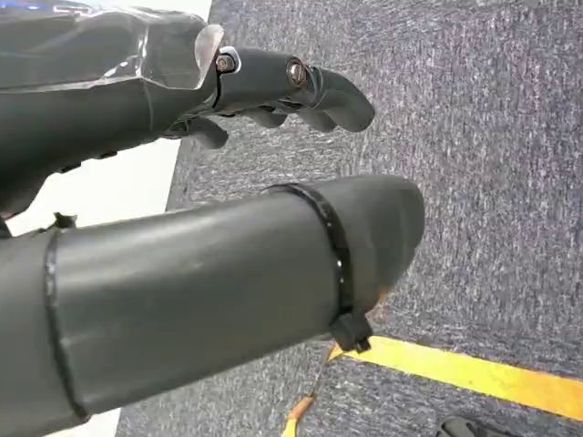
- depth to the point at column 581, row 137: 0.479 metres.
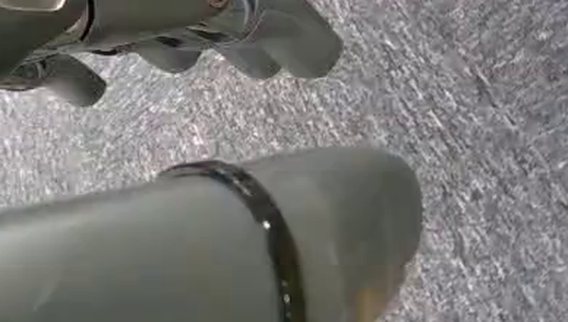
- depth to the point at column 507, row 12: 0.601 metres.
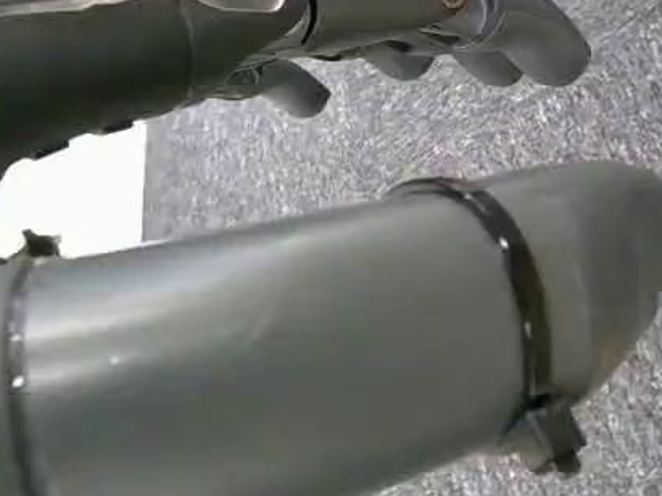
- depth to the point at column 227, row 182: 1.071 metres.
